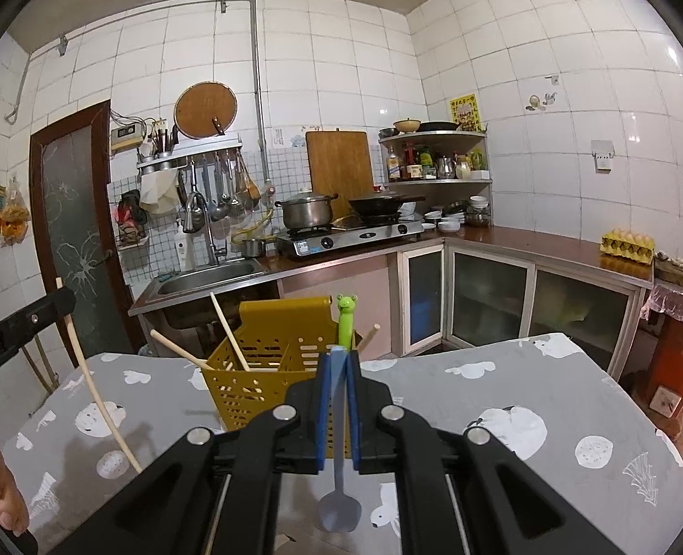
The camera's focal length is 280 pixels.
The table seen at (494, 396) lies at roughly 1.0ft from the camera.
The photo places the yellow basket seen at (263, 378) at a depth of 0.8ft.
Comparing point (191, 338) with point (202, 388), the nearer to the camera is point (202, 388).
In the comparison between point (170, 283) and point (395, 184), the closer to the camera is point (170, 283).
The distance from the camera to point (500, 226) is 5.4ft.
The depth at point (283, 206) is 4.3ft.
In camera coordinates, point (473, 242) has a depth of 4.2ft.
